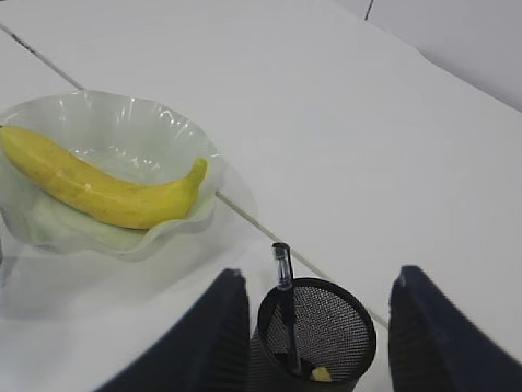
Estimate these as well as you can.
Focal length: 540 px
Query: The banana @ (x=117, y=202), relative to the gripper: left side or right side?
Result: left
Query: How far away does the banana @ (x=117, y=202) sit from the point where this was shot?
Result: 19.4 in
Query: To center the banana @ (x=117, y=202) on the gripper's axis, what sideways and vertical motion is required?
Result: 7.0 in to the left and 6.2 in down
